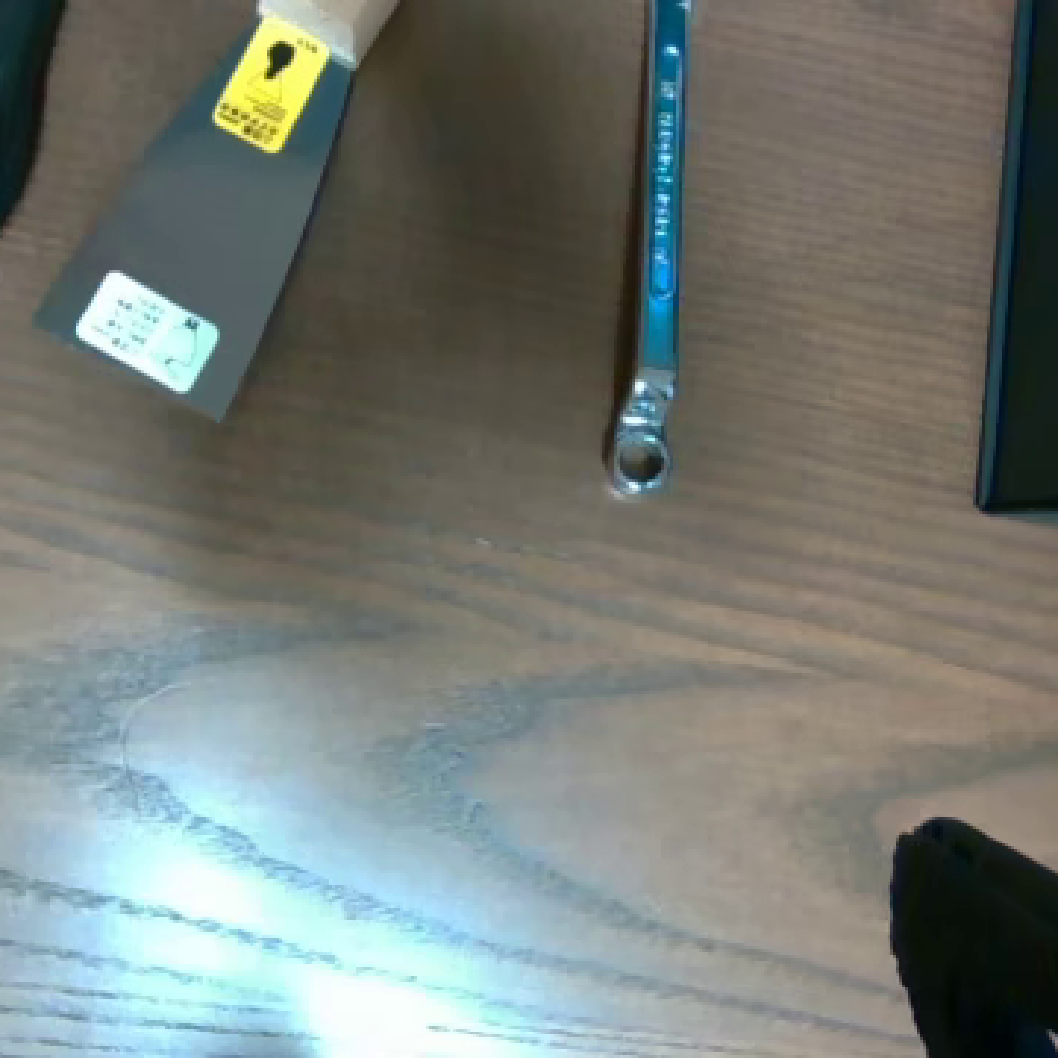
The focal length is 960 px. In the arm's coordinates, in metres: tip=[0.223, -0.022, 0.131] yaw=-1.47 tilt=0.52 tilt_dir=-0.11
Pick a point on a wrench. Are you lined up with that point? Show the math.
Wrench: at (639, 451)
Spot straight below the gripper: (361, 695)
Gap right in the picture ≈ 0.069 m
Gap up in the picture ≈ 0.062 m
Picture right, in the arm's axes = (cos(yaw), sin(yaw)) = (cos(-1.47), sin(-1.47)) = (0.101, -0.995)
Picture up, in the arm's axes = (-sin(yaw), cos(yaw)) = (0.995, 0.101)
Move = gap right * picture right + gap up * picture up = 0.069 * (0.101, -0.995) + 0.062 * (0.995, 0.101) = (0.069, -0.062) m
Goal = tip + move = (0.223, -0.022) + (0.069, -0.062) = (0.292, -0.084) m
Distance to move = sqrt(0.069^2 + (-0.062)^2) = 0.093 m
Lined up (within 0.02 m)? 0.093 >= 0.02, so no
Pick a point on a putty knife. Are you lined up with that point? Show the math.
Putty knife: at (168, 289)
Spot straight below the gripper: (361, 695)
Gap right in the picture ≈ -0.047 m
Gap up in the picture ≈ 0.098 m
Picture right, in the arm's axes = (cos(yaw), sin(yaw)) = (cos(-1.47), sin(-1.47)) = (0.101, -0.995)
Picture up, in the arm's axes = (-sin(yaw), cos(yaw)) = (0.995, 0.101)
Move = gap right * picture right + gap up * picture up = -0.047 * (0.101, -0.995) + 0.098 * (0.995, 0.101) = (0.093, 0.057) m
Goal = tip + move = (0.223, -0.022) + (0.093, 0.057) = (0.316, 0.035) m
Distance to move = sqrt(0.093^2 + 0.057^2) = 0.109 m
Lined up (within 0.02 m)? 0.109 >= 0.02, so no
